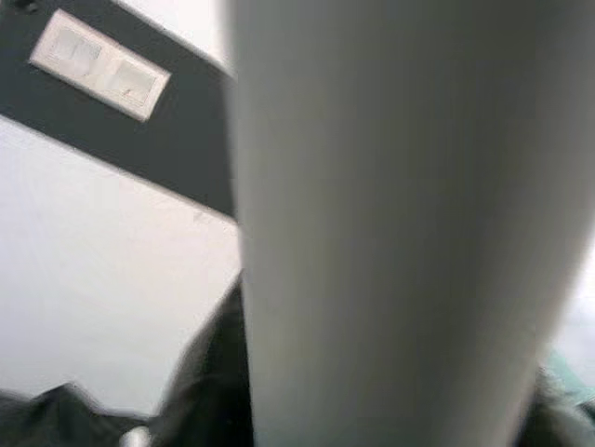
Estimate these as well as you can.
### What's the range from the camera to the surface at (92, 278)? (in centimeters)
Roughly 52.2 cm from the viewpoint.

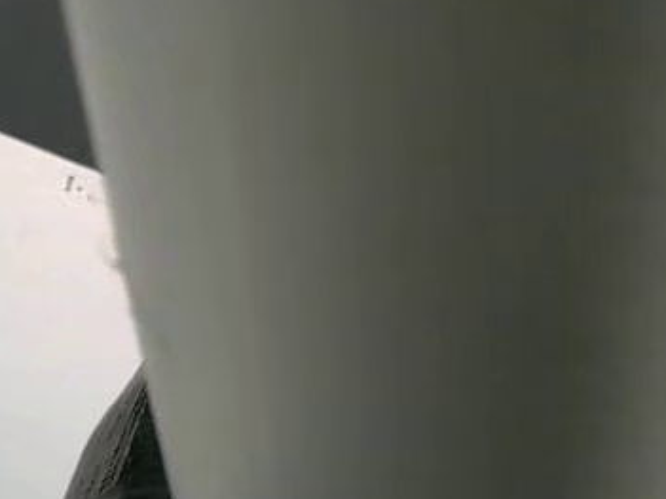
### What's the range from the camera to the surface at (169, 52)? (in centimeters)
Roughly 5.4 cm from the viewpoint.

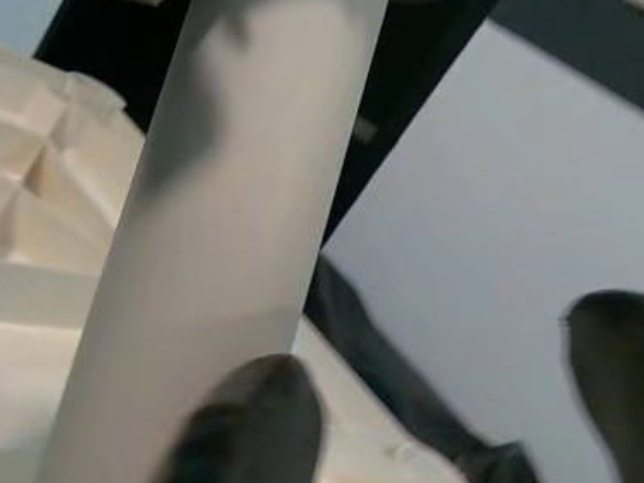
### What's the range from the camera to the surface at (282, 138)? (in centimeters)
Roughly 11.3 cm from the viewpoint.

